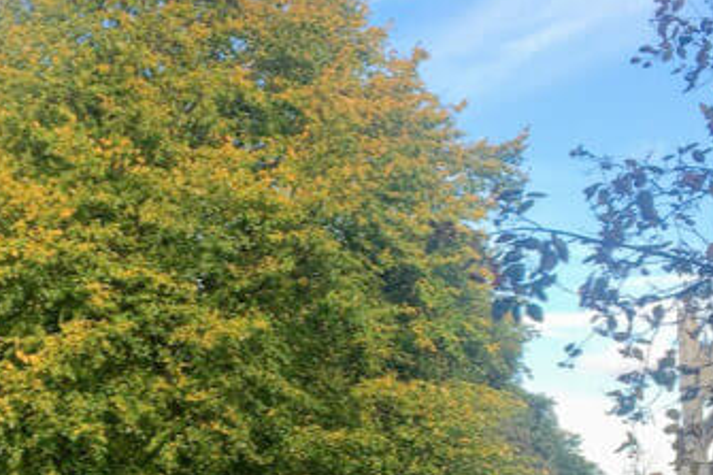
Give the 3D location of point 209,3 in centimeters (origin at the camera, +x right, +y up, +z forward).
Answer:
(-285, 453, 2399)

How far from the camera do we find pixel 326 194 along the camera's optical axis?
2104 cm

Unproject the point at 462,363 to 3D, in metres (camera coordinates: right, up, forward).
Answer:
(2.34, -2.78, 27.24)

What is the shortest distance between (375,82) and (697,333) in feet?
48.0

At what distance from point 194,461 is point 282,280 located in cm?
344

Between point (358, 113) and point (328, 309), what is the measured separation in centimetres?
413

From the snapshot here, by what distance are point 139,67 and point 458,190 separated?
317 inches

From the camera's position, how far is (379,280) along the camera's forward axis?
23.4 m

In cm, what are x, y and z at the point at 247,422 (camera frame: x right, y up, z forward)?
(-182, -310, 2057)

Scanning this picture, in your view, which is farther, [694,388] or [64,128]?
[64,128]

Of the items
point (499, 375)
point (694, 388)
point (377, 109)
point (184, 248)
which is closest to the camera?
point (694, 388)

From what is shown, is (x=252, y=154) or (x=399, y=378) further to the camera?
(x=399, y=378)

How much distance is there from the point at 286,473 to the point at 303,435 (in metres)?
1.50

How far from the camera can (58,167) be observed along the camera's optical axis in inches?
832

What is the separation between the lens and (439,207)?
2504cm

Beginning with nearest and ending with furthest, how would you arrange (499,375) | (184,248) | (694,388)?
1. (694,388)
2. (184,248)
3. (499,375)

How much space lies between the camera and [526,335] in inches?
1259

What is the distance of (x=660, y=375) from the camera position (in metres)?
10.6

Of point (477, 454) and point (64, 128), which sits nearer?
point (64, 128)

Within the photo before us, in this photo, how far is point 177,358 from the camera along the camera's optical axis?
20142 mm

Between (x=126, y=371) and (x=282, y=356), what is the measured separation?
2599 millimetres

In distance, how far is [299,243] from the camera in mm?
21348

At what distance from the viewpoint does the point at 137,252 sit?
2024 cm
